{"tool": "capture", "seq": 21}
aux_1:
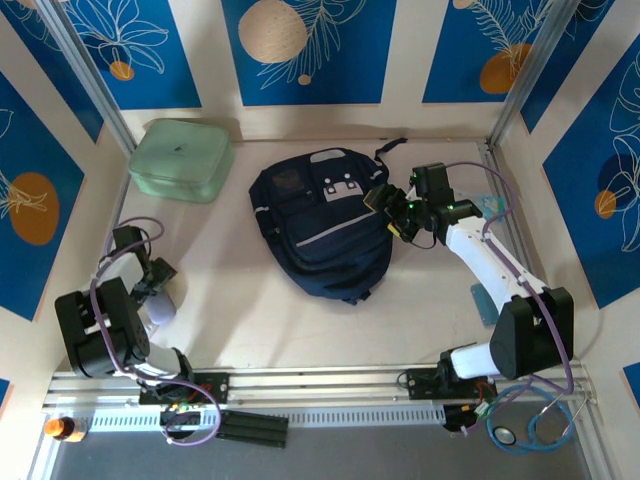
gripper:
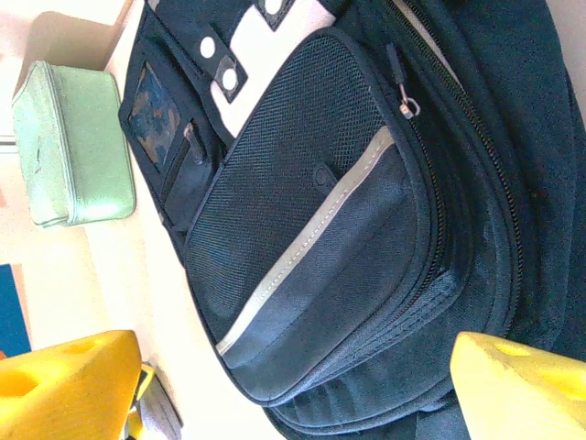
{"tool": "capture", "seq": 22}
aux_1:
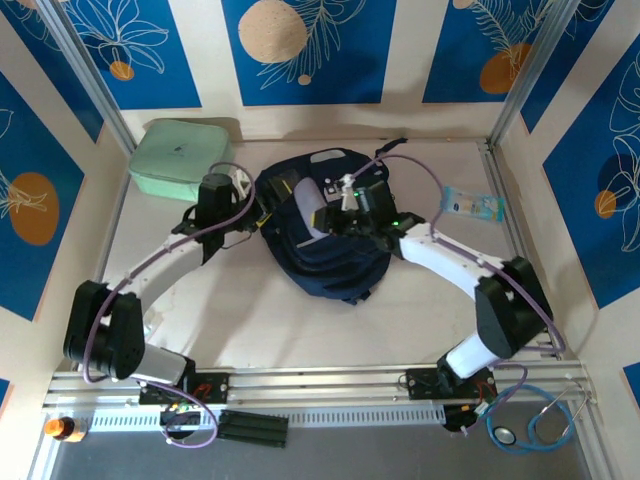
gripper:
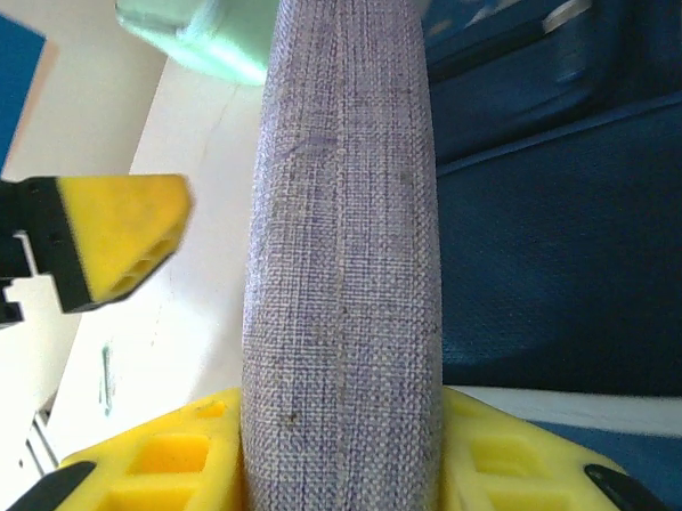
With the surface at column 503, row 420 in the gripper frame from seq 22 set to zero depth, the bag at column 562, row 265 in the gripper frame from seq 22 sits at 8 cm.
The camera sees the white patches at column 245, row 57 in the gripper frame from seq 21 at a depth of 24 cm.
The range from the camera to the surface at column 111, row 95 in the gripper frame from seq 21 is 52 cm.
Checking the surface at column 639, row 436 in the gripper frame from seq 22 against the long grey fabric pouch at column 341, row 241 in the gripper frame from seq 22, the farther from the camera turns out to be the surface at column 639, row 436 in the gripper frame from seq 22.
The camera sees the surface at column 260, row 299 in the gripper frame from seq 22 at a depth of 7 cm.
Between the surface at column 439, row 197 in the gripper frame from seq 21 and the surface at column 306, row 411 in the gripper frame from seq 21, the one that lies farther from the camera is the surface at column 306, row 411 in the gripper frame from seq 21.
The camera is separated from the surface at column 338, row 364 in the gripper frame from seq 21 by 20 cm.
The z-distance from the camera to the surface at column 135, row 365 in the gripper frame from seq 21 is 9 cm.
